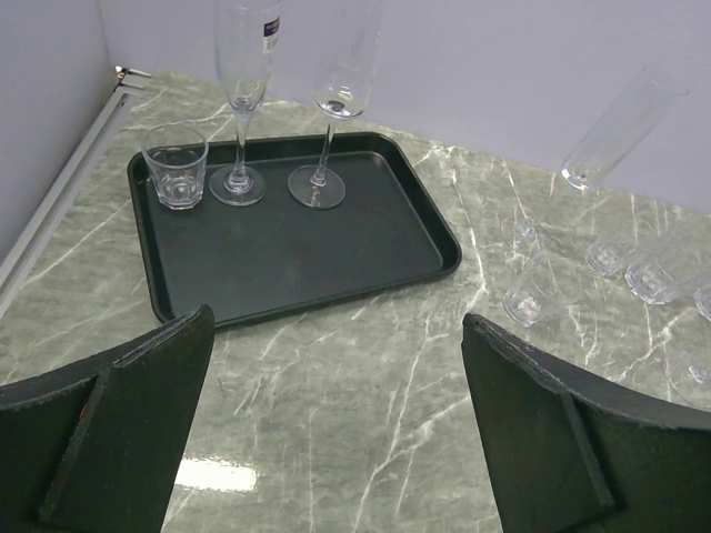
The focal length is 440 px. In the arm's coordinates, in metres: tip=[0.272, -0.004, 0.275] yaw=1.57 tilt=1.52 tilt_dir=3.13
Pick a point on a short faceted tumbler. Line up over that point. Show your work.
Short faceted tumbler: pixel (173, 149)
Where the gripper would land: (264, 475)
Error right in the picture ≈ -0.143 m
Error up in the picture ≈ 0.299 m
Picture right, in the arm's axes = (cos(yaw), sin(yaw)) = (cos(1.57), sin(1.57)) = (0.001, 1.000)
Picture up, in the arm's axes = (-sin(yaw), cos(yaw)) = (-1.000, 0.001)
Move = error right × picture right + error up × picture up = -0.143 × (0.001, 1.000) + 0.299 × (-1.000, 0.001) = (-0.299, -0.143) m
New position = tip + move = (0.272, -0.004) + (-0.299, -0.143) = (-0.027, -0.147) m
Length of the move = √((-0.299)² + (-0.143)²) = 0.331 m
Lined up before moving (within 0.02 m)? 0.331 ≥ 0.02, so no
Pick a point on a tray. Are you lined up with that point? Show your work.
Tray: pixel (274, 258)
Where the gripper would land: (264, 475)
Error right in the picture ≈ -0.019 m (as if seen from straight overhead; perspective puts the point's pixel right of the landing spot)
Error up in the picture ≈ 0.218 m
Picture right, in the arm's axes = (cos(yaw), sin(yaw)) = (cos(1.57), sin(1.57)) = (0.001, 1.000)
Picture up, in the arm's axes = (-sin(yaw), cos(yaw)) = (-1.000, 0.001)
Move = error right × picture right + error up × picture up = -0.019 × (0.001, 1.000) + 0.218 × (-1.000, 0.001) = (-0.218, -0.019) m
New position = tip + move = (0.272, -0.004) + (-0.218, -0.019) = (0.054, -0.023) m
Length of the move = √((-0.218)² + (-0.019)²) = 0.219 m
Lined up (within 0.02 m)? 0.219 ≥ 0.02, so no
